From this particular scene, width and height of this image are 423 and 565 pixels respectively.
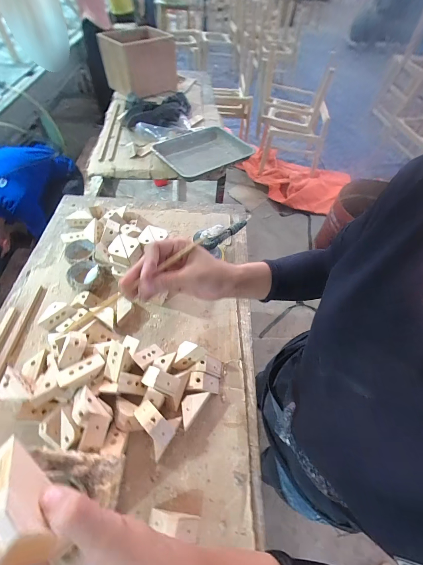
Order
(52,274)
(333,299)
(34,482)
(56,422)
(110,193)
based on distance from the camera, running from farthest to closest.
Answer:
(110,193) > (52,274) > (56,422) > (333,299) > (34,482)

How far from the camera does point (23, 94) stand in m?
1.837

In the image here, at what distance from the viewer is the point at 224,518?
0.441 meters

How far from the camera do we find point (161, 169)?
1.078 meters

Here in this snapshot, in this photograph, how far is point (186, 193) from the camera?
225.8cm

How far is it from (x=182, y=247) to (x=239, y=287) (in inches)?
3.73

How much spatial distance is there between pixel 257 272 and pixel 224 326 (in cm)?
32.3

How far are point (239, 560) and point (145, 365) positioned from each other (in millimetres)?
365

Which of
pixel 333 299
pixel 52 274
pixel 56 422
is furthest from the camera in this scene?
pixel 52 274

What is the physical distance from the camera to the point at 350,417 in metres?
0.222

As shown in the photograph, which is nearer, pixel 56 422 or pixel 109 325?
pixel 56 422

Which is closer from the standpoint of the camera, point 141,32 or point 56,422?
point 56,422

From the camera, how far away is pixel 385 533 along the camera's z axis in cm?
17.9

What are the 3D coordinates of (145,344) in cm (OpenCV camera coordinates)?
(-15.9, 15.0, 61.3)

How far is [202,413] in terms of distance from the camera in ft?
1.771

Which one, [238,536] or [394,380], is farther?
[238,536]

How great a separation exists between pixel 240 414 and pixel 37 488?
0.429m

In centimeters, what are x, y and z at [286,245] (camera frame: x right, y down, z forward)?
(61.9, -30.9, 209.6)

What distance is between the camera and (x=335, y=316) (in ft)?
0.835

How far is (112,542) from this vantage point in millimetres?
168

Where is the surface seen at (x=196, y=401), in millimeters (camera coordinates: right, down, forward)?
(-31, 243, 517)

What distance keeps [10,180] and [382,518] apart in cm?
161.2

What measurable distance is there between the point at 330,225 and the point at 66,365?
180.9 cm
